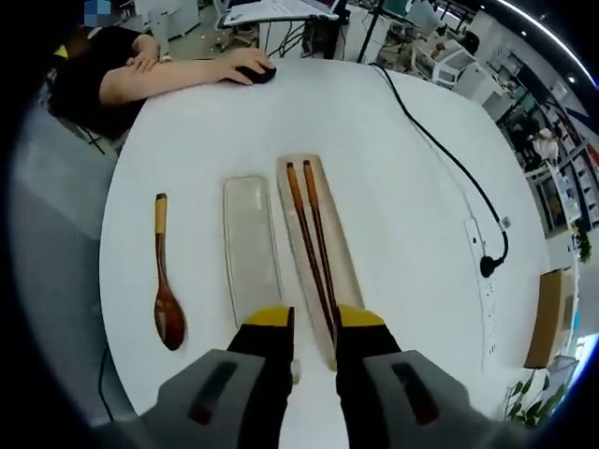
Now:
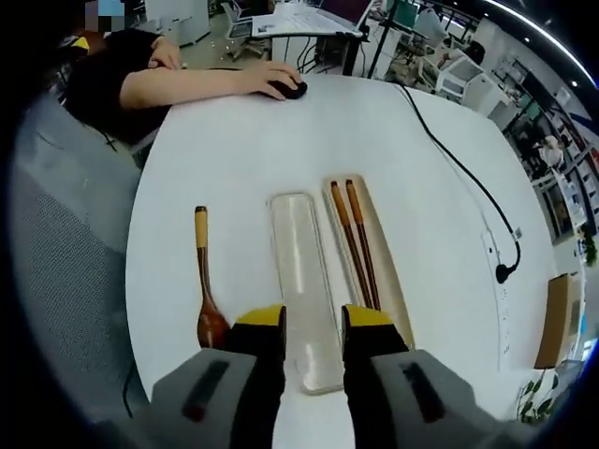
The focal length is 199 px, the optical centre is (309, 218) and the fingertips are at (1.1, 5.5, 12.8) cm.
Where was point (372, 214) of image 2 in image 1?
[328, 198]
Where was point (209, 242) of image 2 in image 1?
[166, 228]
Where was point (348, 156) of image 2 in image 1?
[311, 136]
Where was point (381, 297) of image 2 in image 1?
[336, 285]
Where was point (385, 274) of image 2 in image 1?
[342, 261]
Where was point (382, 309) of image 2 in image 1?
[336, 298]
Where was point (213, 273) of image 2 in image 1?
[168, 257]
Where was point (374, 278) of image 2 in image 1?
[328, 264]
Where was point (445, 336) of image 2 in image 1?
[421, 332]
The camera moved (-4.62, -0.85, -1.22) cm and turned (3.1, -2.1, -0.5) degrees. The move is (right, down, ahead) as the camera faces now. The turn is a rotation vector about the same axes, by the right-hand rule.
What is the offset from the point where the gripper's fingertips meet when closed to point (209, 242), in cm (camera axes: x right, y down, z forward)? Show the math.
In image 1: (166, 228)
Lens distortion: too large to triangulate
Estimated depth ≈ 21.1 cm
Right of the camera ≈ -11.8 cm
Down from the camera ≈ 2.9 cm
Offset = (right, down, depth) − fingertips = (-11.8, 2.9, 21.1) − (1.1, 5.5, 12.8) = (-12.9, -2.6, 8.3) cm
Would closing now pinch that exact spot? no
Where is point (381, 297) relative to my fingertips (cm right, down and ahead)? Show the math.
In image 1: (336, 285)
Lens distortion: too large to triangulate
Estimated depth ≈ 19.2 cm
Right of the camera ≈ 7.7 cm
Down from the camera ≈ 8.6 cm
Offset = (right, down, depth) − fingertips = (7.7, 8.6, 19.2) − (1.1, 5.5, 12.8) = (6.6, 3.1, 6.4) cm
Would closing now pinch that exact spot? no
